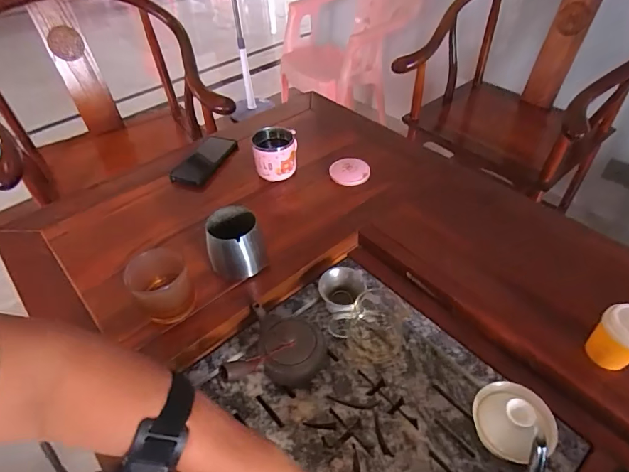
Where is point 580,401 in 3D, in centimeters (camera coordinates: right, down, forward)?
(34.2, 21.3, 50.0)

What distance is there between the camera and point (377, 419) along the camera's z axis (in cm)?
51.3

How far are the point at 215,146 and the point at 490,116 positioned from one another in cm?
112.8

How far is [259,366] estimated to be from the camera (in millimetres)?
525

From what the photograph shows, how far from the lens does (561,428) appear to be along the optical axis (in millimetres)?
479

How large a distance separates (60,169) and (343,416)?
1323mm

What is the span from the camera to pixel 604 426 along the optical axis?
1.567ft

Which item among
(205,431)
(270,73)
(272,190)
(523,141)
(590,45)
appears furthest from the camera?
(270,73)

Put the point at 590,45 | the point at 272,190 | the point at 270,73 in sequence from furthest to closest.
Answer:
the point at 270,73 → the point at 590,45 → the point at 272,190

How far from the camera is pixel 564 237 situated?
25.50 inches

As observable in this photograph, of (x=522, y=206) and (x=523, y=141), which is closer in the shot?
(x=522, y=206)

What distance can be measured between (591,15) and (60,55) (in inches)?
63.44

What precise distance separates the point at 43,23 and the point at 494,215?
1424mm

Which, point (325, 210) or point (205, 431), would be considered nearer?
point (205, 431)

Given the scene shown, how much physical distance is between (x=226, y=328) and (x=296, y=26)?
1792 mm

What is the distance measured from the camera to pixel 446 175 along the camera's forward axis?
0.769m

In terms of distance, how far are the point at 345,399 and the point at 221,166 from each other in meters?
0.547

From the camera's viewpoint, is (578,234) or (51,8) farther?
(51,8)

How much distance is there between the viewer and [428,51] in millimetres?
1215

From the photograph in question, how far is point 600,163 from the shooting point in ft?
4.948

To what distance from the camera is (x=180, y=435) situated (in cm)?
30.0

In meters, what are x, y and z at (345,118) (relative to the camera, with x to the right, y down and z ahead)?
(0.074, -0.275, 0.946)

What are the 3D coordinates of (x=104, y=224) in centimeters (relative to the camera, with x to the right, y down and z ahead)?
(-38.7, -2.1, 74.7)
